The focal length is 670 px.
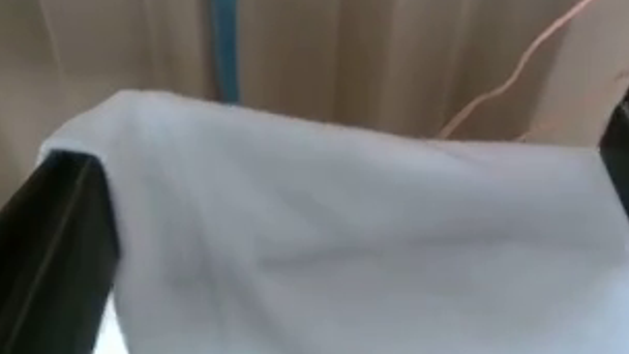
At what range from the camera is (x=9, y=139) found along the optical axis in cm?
105.1

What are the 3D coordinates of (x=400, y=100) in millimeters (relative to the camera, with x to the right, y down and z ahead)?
(111, -99, 857)

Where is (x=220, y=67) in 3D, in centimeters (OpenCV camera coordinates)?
(-11.9, -14.0, 85.2)

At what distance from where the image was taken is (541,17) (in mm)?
718

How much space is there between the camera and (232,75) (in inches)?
33.86

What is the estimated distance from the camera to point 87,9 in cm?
79.3

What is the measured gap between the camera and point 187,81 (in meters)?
0.864

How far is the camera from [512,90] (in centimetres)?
80.0

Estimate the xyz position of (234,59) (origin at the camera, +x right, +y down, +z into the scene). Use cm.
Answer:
(-9.9, -14.8, 83.6)

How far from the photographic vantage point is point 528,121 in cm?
83.1

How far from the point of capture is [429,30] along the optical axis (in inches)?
29.73

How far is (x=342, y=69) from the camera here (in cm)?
82.7
